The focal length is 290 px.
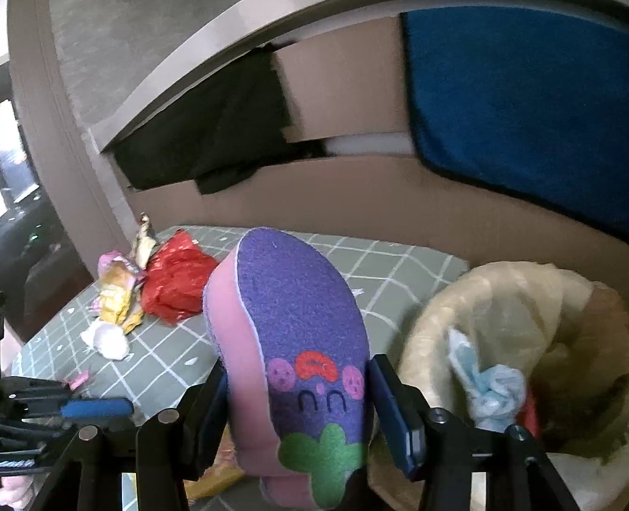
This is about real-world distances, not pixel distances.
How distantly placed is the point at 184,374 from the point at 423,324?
217 mm

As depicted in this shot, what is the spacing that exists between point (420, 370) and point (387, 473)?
0.262 feet

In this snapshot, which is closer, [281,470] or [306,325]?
[281,470]

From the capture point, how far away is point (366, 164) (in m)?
0.32

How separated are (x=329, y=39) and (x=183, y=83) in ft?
0.91

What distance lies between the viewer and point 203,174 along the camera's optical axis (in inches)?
19.13

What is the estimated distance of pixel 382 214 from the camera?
341 mm

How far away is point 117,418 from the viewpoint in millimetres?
155

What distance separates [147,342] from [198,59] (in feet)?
1.28

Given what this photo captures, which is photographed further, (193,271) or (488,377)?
(193,271)

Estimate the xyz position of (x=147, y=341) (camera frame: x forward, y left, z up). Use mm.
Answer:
(290, 198, -98)

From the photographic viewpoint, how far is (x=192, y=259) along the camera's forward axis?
0.33 metres

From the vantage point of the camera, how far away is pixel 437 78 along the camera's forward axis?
0.688 feet

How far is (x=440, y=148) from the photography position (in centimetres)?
24.7

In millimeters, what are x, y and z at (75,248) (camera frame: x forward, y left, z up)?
(730, 806, 48)

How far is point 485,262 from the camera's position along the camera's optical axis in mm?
289

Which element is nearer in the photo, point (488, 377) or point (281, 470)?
point (281, 470)

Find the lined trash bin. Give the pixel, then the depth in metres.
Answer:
(539, 342), 0.197 metres
